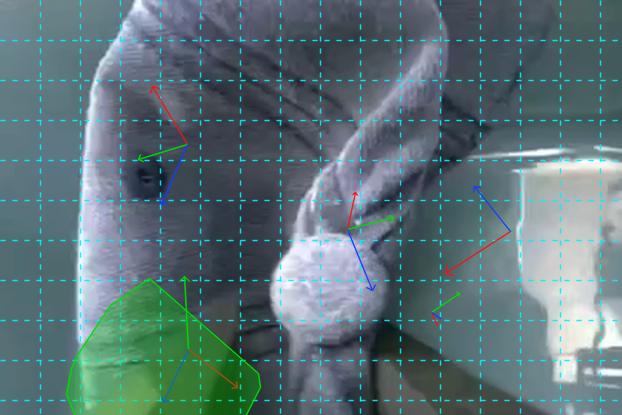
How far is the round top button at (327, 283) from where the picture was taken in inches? 3.1
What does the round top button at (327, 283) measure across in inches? 0.6
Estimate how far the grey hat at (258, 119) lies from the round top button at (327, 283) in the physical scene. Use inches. 1.4
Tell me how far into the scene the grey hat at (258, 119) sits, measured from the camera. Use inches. 3.9
